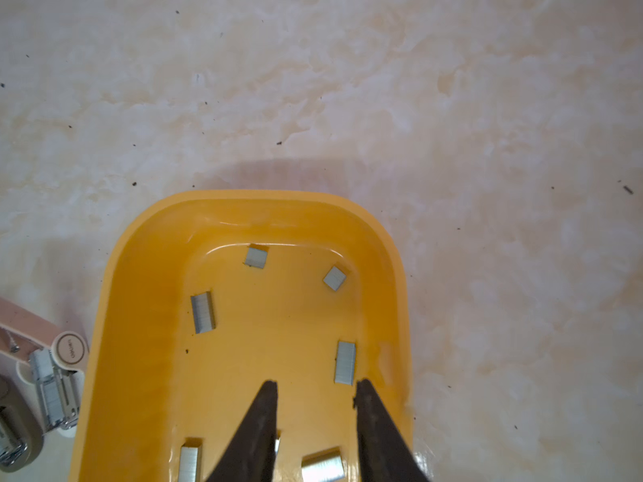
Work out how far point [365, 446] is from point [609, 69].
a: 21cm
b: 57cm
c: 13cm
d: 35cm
d
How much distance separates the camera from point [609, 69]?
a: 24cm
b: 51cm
a
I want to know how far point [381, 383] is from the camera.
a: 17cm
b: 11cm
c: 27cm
a
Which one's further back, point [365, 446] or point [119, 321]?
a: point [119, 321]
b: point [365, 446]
a
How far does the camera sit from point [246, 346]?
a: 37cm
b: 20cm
b
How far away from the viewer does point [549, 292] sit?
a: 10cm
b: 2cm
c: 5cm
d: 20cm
d
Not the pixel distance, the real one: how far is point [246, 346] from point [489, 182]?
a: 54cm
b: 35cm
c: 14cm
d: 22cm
d
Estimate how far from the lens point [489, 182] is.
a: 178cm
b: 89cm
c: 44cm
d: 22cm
d
